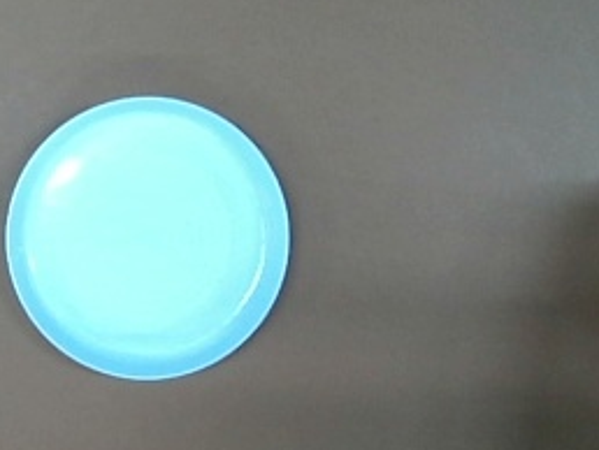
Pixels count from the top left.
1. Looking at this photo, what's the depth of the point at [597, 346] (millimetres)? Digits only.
657
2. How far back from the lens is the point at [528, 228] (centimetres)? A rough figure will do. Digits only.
65
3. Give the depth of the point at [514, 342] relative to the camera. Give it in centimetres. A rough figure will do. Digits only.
65
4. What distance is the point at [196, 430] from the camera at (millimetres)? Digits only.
610
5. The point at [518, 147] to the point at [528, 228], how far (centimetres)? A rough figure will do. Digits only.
6
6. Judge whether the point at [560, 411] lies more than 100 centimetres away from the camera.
No
